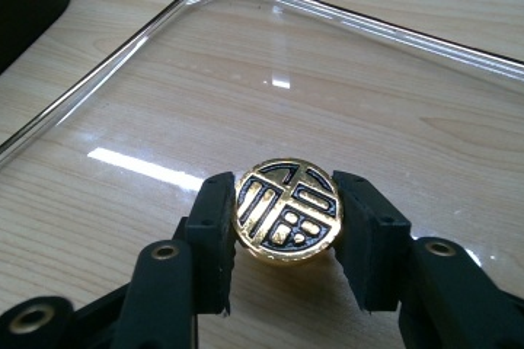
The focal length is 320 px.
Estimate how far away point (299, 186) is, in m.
0.090
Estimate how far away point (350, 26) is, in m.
0.178
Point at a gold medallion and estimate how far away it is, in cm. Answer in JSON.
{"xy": [287, 220], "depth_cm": 8.5}
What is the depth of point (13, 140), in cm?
14.8
